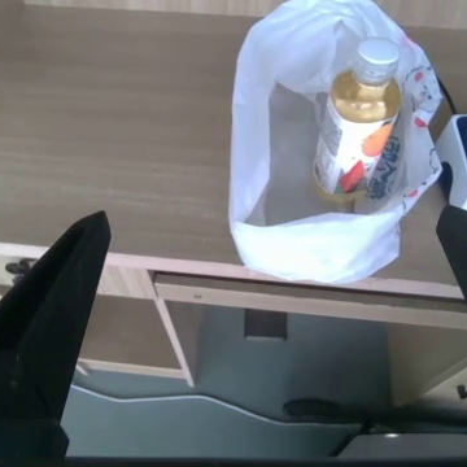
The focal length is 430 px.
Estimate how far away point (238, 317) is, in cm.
114.5
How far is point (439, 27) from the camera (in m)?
0.67
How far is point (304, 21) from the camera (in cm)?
47.4
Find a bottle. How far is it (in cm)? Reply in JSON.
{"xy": [366, 97], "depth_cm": 37.6}
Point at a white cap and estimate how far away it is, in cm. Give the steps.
Position in the image: (375, 60)
Opposite edges: (376, 38), (376, 83)
Apparent size = 83 − 38 = 45 px
Real size ≈ 3.9 cm
Depth = focal length × real size / apparent size = 430 × 3.9 / 45 = 37.3 cm
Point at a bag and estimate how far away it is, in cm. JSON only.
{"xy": [302, 241], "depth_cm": 36.2}
